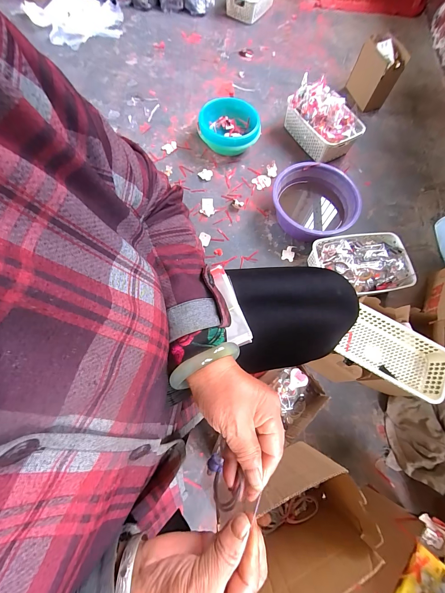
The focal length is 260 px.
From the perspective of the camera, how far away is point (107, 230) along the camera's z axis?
0.577 feet

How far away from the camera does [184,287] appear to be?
0.246 meters

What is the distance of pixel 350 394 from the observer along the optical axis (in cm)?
73.0

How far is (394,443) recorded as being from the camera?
2.310ft

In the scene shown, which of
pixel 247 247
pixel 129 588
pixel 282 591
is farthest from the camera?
pixel 247 247

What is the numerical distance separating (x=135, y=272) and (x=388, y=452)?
846 mm

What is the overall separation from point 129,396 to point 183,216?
0.196 metres

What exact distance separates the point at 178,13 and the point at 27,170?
1.975m

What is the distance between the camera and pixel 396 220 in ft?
3.158

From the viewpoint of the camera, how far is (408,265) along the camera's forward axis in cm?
79.7

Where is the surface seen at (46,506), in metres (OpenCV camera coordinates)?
(-0.103, 0.122, 0.149)

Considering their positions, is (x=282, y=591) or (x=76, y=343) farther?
(x=282, y=591)

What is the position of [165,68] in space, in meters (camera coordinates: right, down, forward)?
(-0.278, -1.106, 1.235)

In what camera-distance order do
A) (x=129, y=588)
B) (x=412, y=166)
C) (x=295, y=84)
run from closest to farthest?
(x=129, y=588) < (x=412, y=166) < (x=295, y=84)

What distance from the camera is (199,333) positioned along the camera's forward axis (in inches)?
9.37

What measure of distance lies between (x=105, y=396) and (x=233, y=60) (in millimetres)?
1616

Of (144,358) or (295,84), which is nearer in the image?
(144,358)

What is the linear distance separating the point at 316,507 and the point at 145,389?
1.551 feet

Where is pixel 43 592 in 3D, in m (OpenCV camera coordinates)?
(-0.105, 0.173, 0.149)

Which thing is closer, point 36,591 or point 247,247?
point 36,591

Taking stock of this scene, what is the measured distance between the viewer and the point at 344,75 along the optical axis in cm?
114.1

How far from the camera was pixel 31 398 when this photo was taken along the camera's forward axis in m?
0.135

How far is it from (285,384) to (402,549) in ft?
1.152
